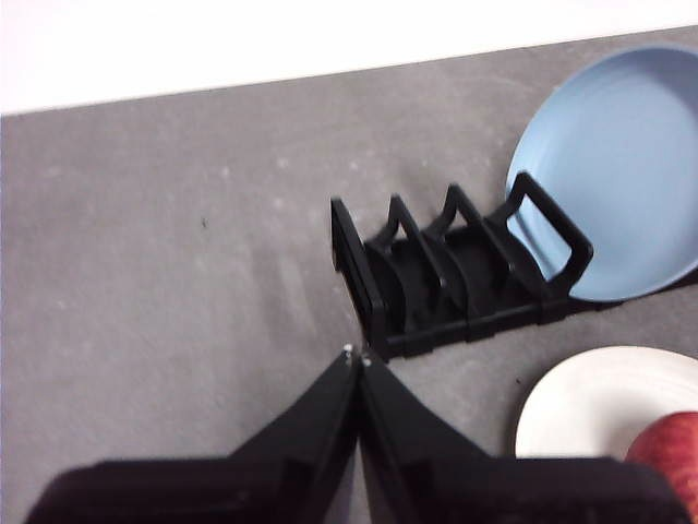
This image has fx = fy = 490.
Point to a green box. not in view
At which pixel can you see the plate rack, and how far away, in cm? (458, 273), 43 cm
